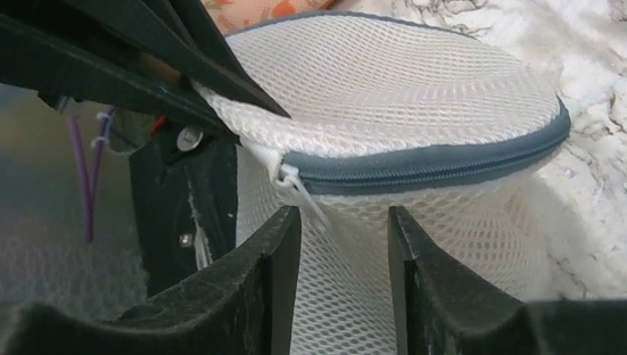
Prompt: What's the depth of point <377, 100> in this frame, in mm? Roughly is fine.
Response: 184 millimetres

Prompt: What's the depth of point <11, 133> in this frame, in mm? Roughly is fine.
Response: 666 millimetres

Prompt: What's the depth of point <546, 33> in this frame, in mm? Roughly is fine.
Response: 331 millimetres

